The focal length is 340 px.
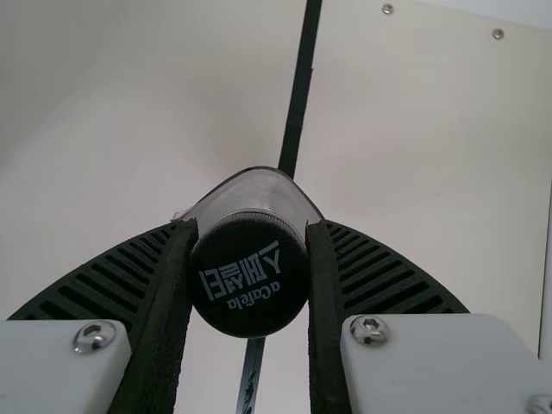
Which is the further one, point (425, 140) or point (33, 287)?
point (425, 140)

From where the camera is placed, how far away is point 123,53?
1.222 ft

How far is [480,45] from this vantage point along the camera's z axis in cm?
40.6

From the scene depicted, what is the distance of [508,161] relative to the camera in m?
0.393

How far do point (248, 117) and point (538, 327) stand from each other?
400 mm

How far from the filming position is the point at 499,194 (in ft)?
1.272

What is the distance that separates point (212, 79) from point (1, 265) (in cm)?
29.1

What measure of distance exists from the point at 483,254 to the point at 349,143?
0.196 metres

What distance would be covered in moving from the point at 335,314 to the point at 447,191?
360mm

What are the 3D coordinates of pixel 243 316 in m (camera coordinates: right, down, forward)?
(-0.010, 0.034, 0.104)

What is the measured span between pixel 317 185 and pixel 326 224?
26.1 cm

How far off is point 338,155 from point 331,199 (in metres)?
0.050

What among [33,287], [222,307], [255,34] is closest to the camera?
[222,307]

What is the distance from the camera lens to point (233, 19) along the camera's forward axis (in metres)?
0.386

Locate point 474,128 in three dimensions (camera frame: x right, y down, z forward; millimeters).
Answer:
(232, -92, 394)

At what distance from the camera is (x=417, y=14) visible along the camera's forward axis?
15.89 inches

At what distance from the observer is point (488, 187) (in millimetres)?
388

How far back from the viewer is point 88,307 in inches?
3.08

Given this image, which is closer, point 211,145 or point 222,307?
point 222,307

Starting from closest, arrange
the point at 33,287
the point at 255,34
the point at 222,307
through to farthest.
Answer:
the point at 222,307
the point at 33,287
the point at 255,34

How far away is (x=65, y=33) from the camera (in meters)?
0.370

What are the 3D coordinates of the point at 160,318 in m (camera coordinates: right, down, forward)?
(-0.026, 0.025, 0.075)

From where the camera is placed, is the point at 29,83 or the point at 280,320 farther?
the point at 29,83
